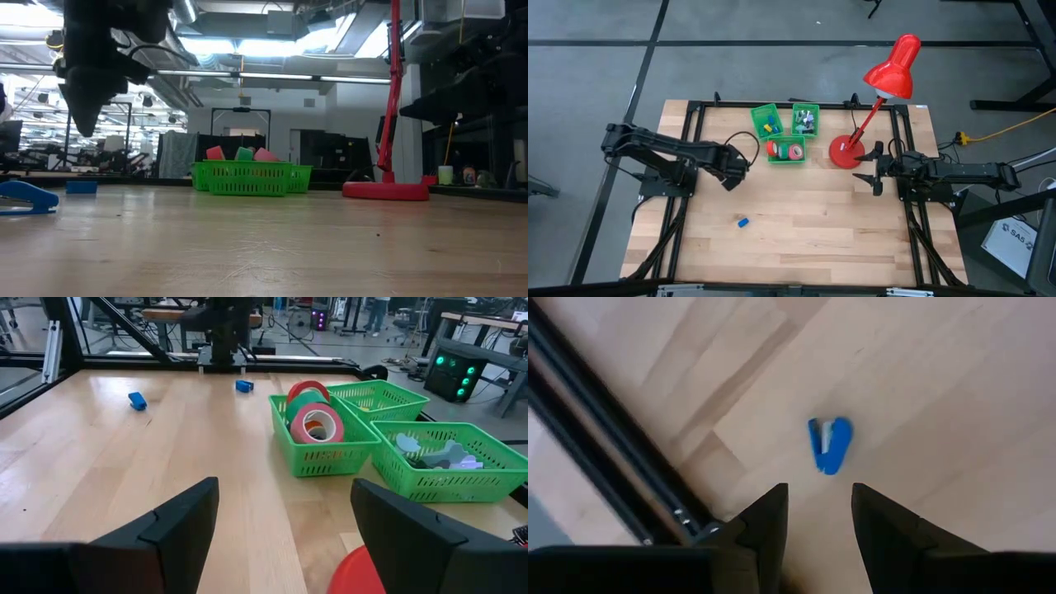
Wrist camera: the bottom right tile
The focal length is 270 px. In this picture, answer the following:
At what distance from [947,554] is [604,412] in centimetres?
25.5

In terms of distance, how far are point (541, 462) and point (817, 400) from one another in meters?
0.263

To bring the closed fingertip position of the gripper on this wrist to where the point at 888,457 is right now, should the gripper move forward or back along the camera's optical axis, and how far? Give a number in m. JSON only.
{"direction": "forward", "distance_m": 0.066}

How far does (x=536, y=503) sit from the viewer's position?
0.271 meters

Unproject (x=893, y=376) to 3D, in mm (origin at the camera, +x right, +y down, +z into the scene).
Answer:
(61, -44, 164)

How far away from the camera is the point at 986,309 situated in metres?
0.145

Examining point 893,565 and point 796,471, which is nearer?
point 893,565

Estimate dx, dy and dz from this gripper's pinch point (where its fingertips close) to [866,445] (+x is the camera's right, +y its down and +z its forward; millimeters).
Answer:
(38, -21, 68)

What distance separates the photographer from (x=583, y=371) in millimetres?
224

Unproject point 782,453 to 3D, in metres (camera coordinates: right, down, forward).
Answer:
(-0.009, 0.004, 0.196)

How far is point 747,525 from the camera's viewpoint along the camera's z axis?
0.070 metres

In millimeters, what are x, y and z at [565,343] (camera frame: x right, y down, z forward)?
(-198, -91, 228)

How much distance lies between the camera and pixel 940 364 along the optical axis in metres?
0.156

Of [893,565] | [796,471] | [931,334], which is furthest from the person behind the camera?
[796,471]

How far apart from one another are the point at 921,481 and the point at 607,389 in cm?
26.0

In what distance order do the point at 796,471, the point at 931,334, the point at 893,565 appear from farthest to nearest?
the point at 796,471 → the point at 931,334 → the point at 893,565

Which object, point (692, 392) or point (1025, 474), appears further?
point (692, 392)

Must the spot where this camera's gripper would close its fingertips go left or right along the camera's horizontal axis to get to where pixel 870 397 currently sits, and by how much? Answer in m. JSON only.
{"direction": "right", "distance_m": 0.038}

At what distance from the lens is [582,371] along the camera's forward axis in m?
0.224

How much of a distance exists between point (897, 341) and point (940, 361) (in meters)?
0.028

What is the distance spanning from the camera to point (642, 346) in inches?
8.33

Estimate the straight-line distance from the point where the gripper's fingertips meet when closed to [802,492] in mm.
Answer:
89

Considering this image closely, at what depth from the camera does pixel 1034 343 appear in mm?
142

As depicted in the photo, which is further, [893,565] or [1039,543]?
[1039,543]

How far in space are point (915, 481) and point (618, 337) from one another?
253 mm

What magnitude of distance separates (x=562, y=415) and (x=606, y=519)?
0.098m

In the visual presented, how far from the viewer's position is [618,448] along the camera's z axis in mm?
222
